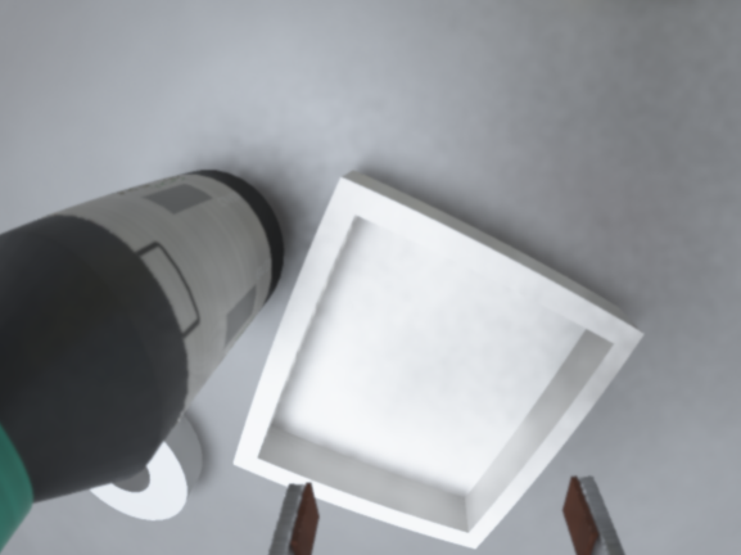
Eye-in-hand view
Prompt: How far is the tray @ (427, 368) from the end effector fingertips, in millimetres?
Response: 55 millimetres

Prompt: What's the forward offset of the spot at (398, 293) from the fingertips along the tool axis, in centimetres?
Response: 5.5 centimetres

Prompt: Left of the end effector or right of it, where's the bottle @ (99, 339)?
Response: left

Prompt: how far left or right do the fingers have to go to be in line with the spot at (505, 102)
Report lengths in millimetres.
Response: right 20 millimetres

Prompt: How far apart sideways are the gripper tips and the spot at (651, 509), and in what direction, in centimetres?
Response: right 10.9 centimetres

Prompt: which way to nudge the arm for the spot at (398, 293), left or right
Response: left

